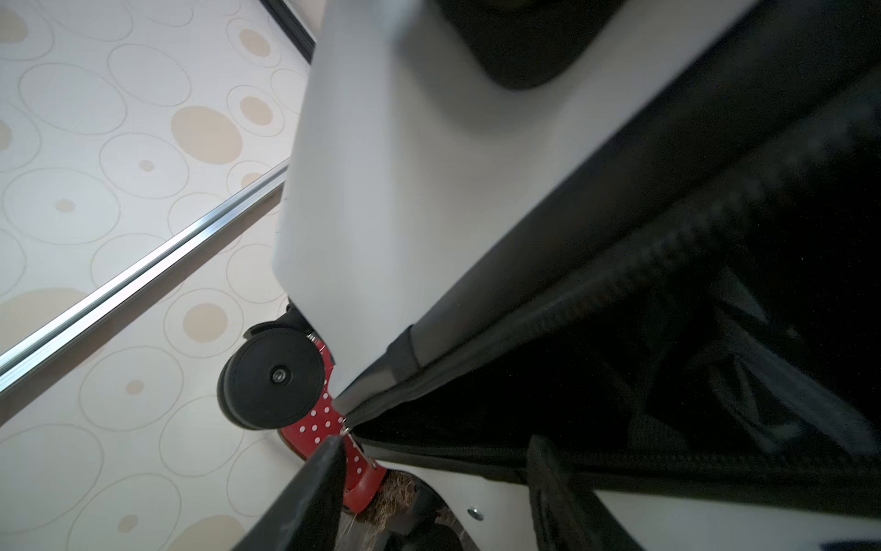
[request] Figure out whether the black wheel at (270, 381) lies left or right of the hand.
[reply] Left.
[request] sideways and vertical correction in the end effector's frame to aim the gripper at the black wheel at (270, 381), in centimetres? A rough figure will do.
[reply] Left: 11 cm; down: 6 cm.
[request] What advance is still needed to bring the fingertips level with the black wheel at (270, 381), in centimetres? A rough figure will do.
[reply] Approximately 8 cm.
